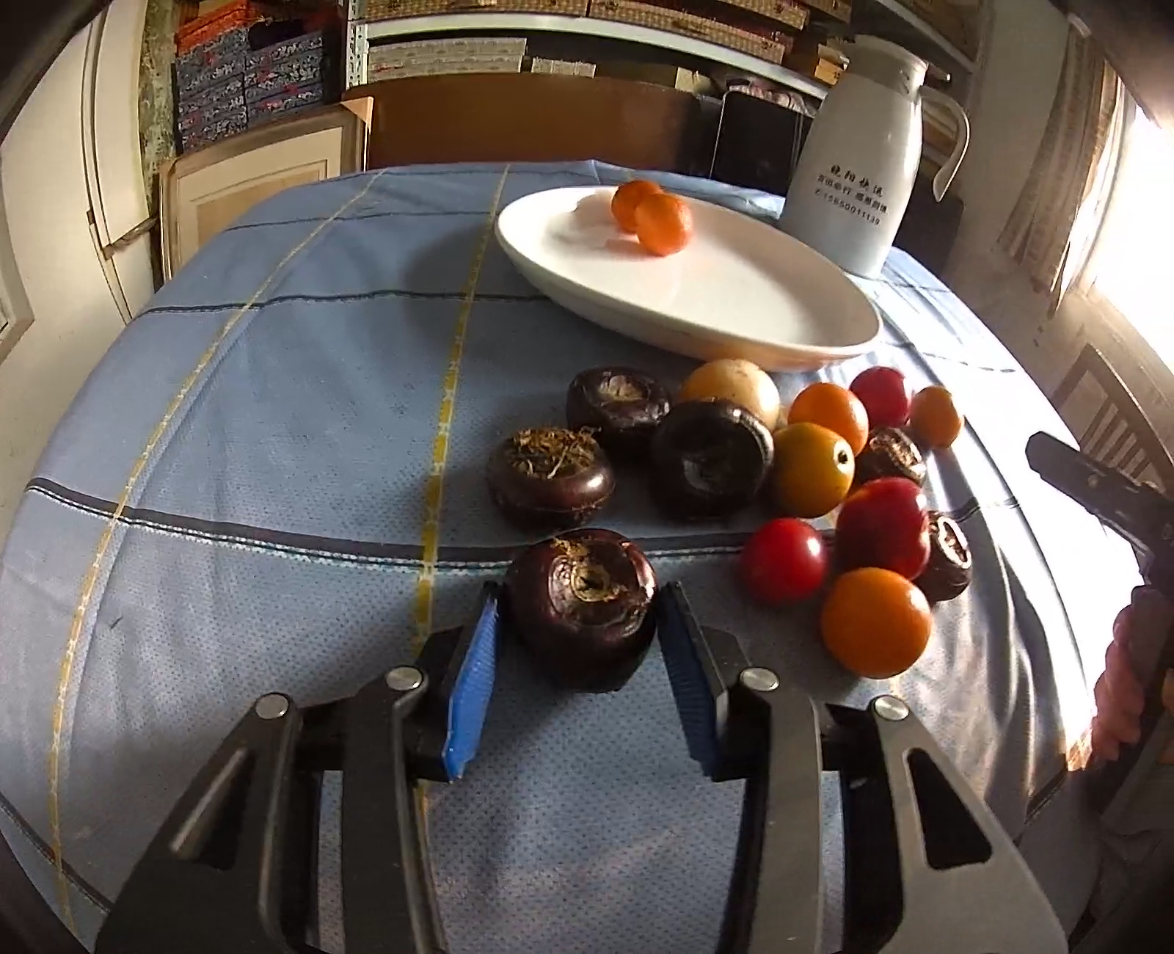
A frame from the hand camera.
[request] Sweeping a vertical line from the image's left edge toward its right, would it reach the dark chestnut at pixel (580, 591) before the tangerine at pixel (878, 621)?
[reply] yes
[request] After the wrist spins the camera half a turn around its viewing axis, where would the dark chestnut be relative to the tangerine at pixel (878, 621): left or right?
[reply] right
